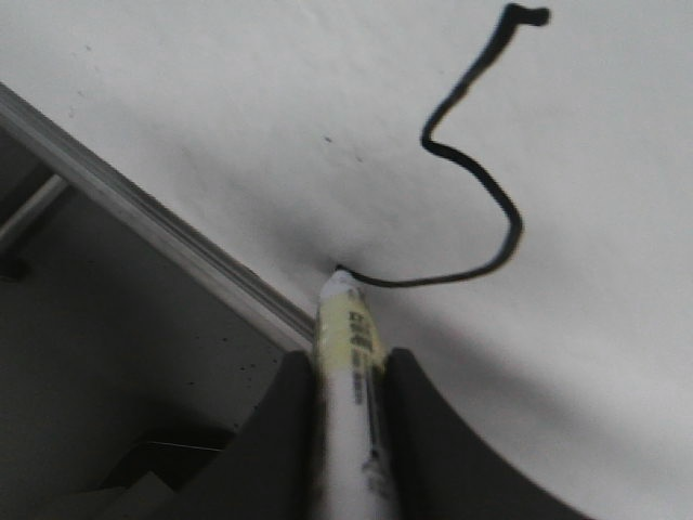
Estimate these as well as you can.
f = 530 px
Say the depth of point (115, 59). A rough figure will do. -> Estimated at 8 inches.
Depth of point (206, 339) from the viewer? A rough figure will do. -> Roughly 44 inches.
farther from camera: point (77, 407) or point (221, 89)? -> Probably point (77, 407).
